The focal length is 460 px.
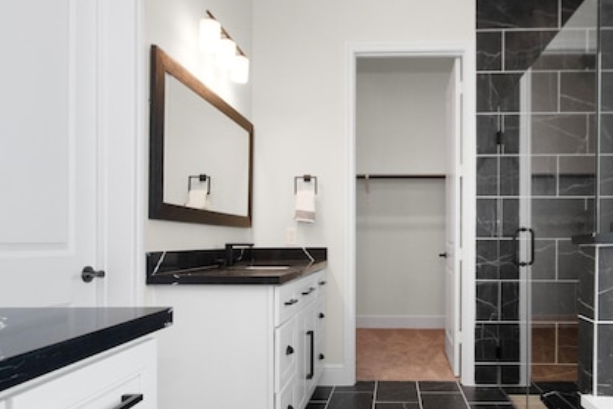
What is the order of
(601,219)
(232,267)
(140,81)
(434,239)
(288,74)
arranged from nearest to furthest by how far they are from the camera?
(601,219) → (140,81) → (232,267) → (288,74) → (434,239)

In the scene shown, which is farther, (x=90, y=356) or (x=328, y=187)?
(x=328, y=187)

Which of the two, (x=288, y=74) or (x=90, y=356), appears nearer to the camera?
(x=90, y=356)

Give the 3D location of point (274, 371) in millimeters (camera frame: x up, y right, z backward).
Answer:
(-672, -121, -1867)

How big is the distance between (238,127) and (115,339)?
2.21 m

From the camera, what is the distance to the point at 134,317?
0.86 m

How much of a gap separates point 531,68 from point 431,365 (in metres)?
2.21

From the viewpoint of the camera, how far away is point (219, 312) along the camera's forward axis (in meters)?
1.88

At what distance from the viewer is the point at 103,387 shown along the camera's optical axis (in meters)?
0.78

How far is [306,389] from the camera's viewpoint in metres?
2.43

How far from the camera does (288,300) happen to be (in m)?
2.08

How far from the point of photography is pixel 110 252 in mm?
1782

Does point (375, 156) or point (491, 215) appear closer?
point (491, 215)

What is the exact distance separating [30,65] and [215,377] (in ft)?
4.08

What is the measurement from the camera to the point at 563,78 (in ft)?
6.16

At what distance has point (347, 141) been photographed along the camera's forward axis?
3091mm

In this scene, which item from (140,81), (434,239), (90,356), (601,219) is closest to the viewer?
(90,356)

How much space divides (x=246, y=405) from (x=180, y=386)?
0.89 feet

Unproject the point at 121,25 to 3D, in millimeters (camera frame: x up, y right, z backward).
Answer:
(652, -662, -1804)

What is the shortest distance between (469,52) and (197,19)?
5.66 ft

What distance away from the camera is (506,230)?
283cm

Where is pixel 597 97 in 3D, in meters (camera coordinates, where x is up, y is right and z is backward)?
(0.39, 1.07, -1.55)

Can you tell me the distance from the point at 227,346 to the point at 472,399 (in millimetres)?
1650
